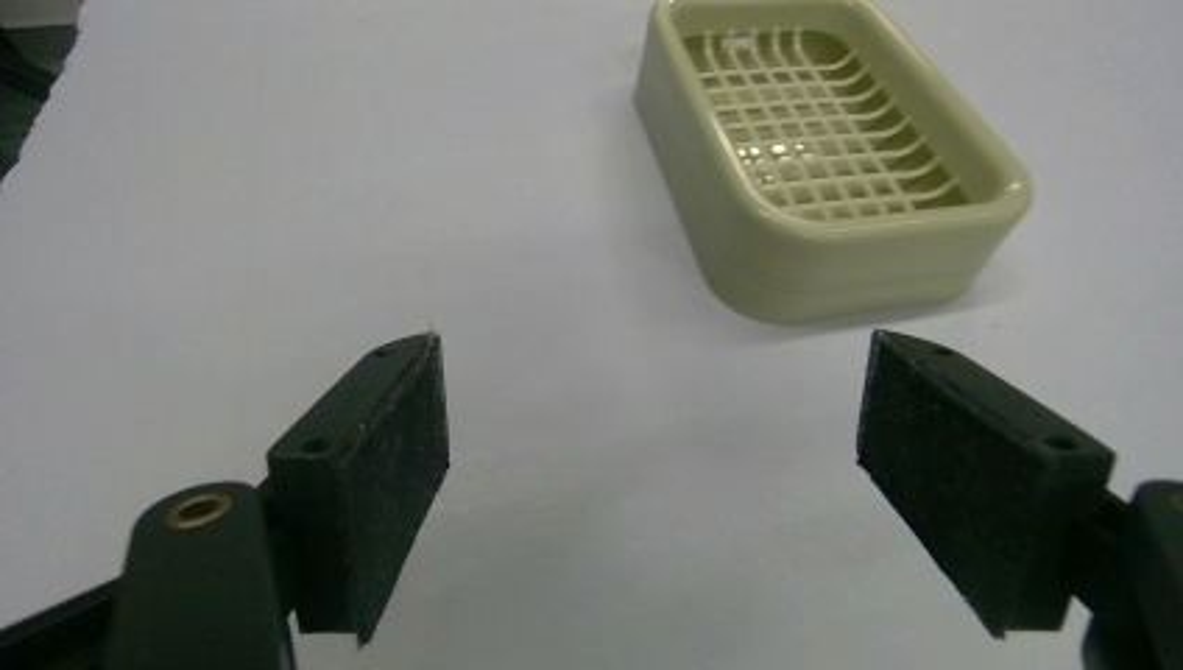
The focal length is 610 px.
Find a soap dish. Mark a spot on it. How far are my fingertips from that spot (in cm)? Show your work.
Where the fingertips would meet: at (643, 375), depth ≈ 11.4 cm
Soap dish: at (821, 154), depth ≈ 18.8 cm
Forward = object depth − fingertip depth = 18.8 − 11.4 = 7.4 cm
Right of the fingertips ≈ 6.2 cm
Down from the fingertips ≈ -6.4 cm
Total distance = √(forward² + right² + down²) = √(7.4² + 6.2² + (-6.4)²) = 11.6 cm
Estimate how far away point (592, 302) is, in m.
0.170
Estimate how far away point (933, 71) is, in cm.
18.9
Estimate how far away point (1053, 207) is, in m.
0.205
